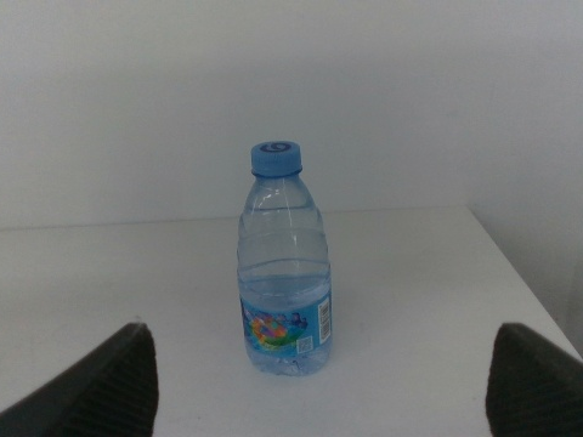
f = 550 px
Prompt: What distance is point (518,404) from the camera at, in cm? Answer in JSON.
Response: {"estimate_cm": 10.5}

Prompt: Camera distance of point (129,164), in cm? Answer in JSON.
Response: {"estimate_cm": 64.0}

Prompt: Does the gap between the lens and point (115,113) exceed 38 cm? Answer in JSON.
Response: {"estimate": true}

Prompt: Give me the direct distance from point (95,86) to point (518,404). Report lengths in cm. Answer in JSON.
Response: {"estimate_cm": 58.6}

